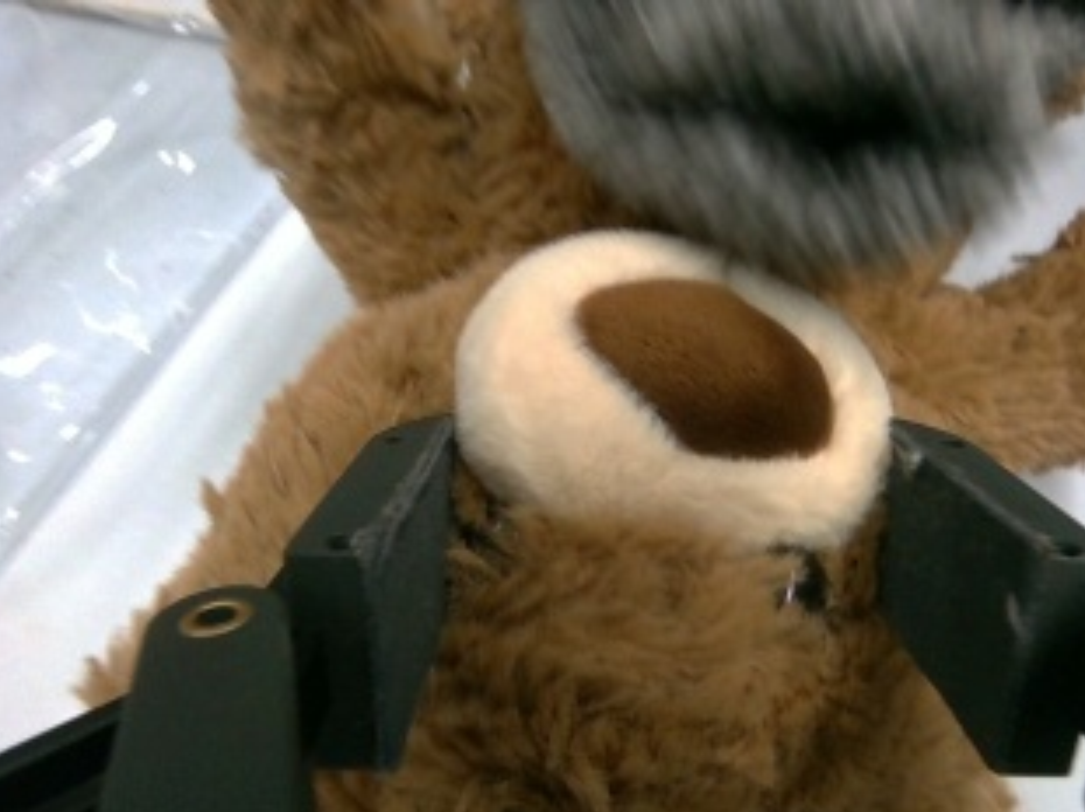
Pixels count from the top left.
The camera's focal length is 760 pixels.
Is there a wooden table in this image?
nope

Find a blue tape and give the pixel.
not found

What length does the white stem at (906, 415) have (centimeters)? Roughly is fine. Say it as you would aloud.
not in the image

What's the camera's distance to the cream muzzle at (670, 386) (centimeters)? Roughly is fine. Say it as you would aloud.
nine centimetres

